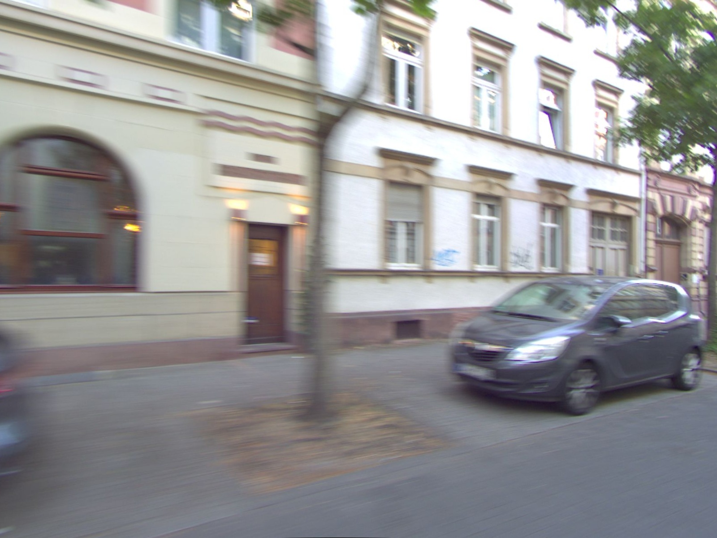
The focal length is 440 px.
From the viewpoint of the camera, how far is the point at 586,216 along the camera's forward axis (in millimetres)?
16569

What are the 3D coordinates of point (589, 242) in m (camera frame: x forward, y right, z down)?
(14.33, 7.32, -0.80)

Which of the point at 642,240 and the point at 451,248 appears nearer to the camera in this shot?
the point at 451,248

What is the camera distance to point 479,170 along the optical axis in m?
11.2

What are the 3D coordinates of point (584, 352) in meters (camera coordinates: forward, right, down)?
(5.30, 2.65, 0.94)

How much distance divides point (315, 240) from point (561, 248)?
1087 cm

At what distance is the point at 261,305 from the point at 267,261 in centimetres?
95

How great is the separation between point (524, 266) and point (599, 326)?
6.84 metres

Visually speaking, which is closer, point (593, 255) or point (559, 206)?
point (559, 206)

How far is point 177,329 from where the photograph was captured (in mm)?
7124

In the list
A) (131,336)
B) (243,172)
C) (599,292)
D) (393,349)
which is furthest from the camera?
(393,349)

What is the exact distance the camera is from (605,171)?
1451 cm

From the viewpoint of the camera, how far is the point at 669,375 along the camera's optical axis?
6.63m

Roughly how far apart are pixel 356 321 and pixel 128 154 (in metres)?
5.08

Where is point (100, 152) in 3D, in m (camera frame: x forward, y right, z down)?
(6.69, -4.01, -1.73)

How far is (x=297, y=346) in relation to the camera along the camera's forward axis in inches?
328

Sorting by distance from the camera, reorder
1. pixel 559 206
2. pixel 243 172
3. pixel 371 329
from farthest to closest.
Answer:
pixel 559 206
pixel 371 329
pixel 243 172

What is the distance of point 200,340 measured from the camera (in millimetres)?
7368

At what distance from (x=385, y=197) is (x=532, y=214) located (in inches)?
193

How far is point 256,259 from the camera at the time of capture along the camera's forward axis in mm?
8399

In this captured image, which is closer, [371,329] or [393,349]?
[393,349]

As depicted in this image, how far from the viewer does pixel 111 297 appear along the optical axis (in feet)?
21.7

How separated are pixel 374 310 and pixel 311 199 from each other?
17.4 ft
